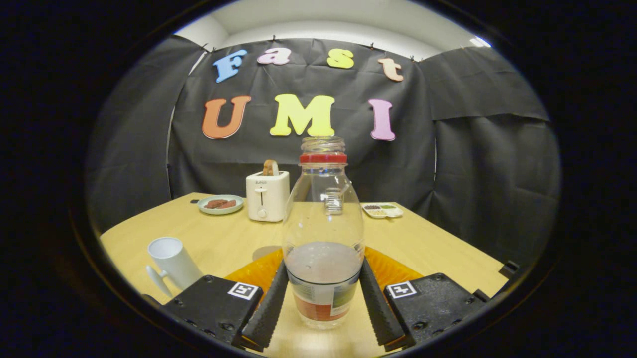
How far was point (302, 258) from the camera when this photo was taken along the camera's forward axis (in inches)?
3.70

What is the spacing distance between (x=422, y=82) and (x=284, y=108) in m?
1.083

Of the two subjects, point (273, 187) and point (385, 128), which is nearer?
point (273, 187)

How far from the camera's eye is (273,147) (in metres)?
0.809

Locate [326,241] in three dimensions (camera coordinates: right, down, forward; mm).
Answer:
(2, 39, 93)

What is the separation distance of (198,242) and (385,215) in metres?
0.613

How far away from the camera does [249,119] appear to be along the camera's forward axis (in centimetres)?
78.0

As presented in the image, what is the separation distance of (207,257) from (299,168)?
2.151ft

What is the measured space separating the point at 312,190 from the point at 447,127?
114.8 centimetres

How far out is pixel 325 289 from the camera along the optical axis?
0.300ft

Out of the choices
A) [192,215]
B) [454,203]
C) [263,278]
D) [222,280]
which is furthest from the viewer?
[454,203]

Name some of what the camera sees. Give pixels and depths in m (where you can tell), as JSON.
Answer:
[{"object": "white cup", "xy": [174, 261]}, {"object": "plate", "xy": [220, 204], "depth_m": 0.598}, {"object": "toaster", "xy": [267, 195], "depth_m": 0.475}, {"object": "bottle", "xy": [322, 219], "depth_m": 0.095}, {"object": "small tray", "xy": [382, 210], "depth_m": 0.609}]

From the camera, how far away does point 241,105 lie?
764 mm

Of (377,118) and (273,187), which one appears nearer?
(273,187)

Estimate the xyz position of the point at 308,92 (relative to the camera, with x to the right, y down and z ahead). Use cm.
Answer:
(-8.9, -61.7, 80.4)

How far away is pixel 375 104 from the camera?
83.9 cm

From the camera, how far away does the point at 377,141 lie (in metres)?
0.870

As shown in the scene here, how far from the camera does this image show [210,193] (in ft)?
2.639
